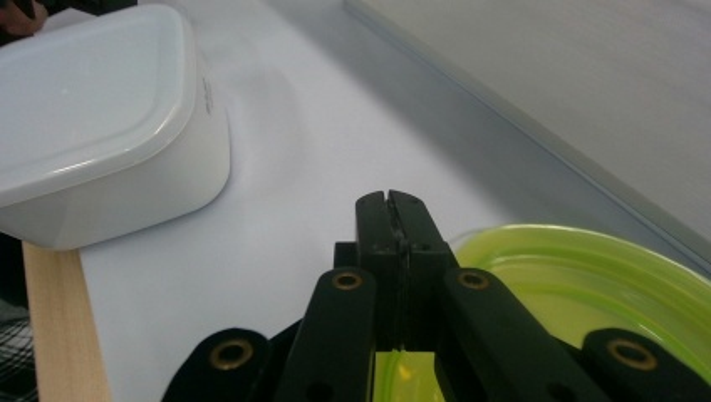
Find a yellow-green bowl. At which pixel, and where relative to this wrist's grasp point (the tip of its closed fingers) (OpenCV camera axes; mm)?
(587, 283), offset (83, 26, 30)

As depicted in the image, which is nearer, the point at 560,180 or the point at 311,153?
the point at 560,180

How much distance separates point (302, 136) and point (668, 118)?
0.621 ft

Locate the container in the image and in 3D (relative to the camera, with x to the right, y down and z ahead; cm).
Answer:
(101,108), at (-11.5, -4.2, 16.4)

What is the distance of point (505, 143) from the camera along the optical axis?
0.20 m

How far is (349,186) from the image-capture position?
0.20m

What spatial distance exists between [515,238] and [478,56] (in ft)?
0.39

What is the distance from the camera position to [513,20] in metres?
0.23

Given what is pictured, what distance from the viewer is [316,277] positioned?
0.18m

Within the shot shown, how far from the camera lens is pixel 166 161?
16.4 centimetres

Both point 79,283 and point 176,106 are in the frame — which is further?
point 79,283

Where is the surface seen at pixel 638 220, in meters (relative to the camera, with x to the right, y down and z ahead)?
(0.130, 0.009, 0.166)

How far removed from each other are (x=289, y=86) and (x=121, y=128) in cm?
11.7

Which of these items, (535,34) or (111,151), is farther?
(535,34)

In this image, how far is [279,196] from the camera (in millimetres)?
203

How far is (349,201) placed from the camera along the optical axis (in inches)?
7.69

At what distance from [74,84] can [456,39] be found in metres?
0.21

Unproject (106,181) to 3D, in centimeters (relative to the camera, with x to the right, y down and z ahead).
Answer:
(-10.9, -0.8, 15.9)

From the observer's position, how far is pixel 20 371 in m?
0.25
